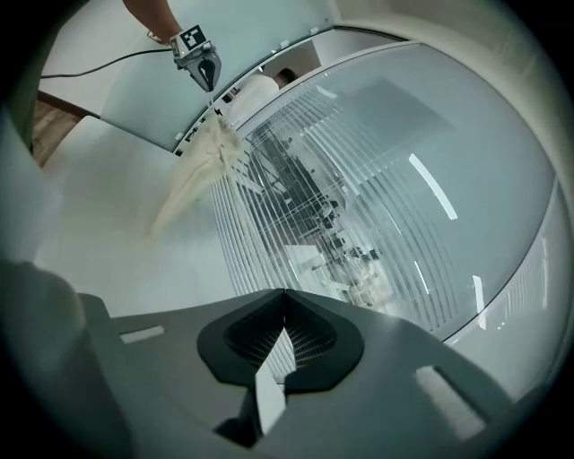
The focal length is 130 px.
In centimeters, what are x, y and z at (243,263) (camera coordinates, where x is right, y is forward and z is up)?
(-15.8, 46.4, -13.2)

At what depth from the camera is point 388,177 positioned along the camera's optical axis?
31.4 cm

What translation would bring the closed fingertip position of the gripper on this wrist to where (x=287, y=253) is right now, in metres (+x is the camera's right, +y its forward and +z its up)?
(0.006, 0.308, -0.030)

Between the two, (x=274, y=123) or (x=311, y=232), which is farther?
(x=274, y=123)

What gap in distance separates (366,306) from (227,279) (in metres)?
0.43

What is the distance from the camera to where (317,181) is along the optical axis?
40.6 cm

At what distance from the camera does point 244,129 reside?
0.57m

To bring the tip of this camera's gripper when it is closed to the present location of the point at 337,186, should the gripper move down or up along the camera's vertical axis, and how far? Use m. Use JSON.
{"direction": "up", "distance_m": 0.169}

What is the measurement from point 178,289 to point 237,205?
360 millimetres

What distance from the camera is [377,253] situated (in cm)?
30.9

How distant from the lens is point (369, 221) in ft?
1.07

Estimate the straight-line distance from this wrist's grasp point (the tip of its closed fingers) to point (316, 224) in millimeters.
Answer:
304

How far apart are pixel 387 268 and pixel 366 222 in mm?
132

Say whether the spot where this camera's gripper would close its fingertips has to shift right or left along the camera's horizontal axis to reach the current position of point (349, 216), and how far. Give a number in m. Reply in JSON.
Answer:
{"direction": "right", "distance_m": 0.177}

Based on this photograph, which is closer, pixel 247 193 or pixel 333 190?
pixel 333 190

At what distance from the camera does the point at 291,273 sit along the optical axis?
1.306 feet

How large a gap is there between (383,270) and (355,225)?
0.455ft

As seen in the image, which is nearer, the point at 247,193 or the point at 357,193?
the point at 357,193

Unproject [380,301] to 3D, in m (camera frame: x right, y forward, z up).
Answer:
(0.242, 0.284, -0.196)

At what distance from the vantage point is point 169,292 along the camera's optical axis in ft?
0.81

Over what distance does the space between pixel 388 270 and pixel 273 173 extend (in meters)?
0.48

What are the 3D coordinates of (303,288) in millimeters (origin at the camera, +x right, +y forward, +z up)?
(47, 376, -182)

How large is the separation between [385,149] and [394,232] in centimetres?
24.9

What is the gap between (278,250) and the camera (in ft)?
1.41

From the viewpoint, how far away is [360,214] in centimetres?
34.1
